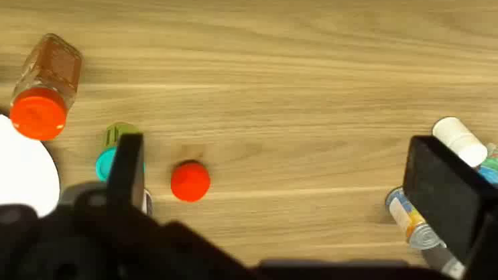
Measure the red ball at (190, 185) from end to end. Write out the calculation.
True size ≈ 4.4 cm
Endpoints: (190, 161), (190, 201)
Size in the image = 201 − 161 = 40 px
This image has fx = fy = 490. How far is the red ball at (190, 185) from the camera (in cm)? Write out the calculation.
Distance = focal length × true size / size in the image = 490 × 4.4 / 40 = 53.9 cm
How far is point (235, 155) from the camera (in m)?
0.57
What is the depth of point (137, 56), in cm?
49.4
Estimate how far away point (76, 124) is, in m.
0.53
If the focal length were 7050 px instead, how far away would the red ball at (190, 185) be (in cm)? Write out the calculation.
Distance = focal length × true size / size in the image = 7050 × 4.4 / 40 = 775.5 cm
